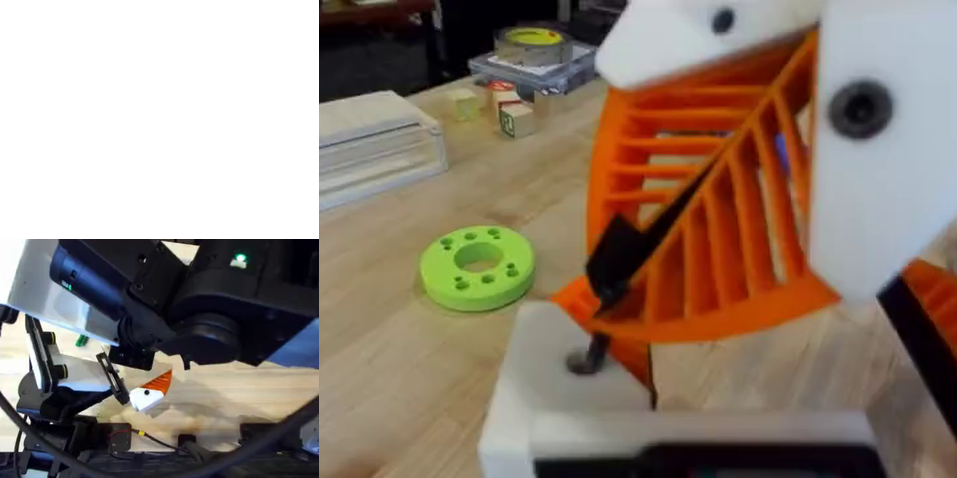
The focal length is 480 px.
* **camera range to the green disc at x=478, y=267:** 40.6 cm
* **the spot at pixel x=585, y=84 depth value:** 76.0 cm
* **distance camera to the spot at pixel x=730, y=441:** 8.2 cm
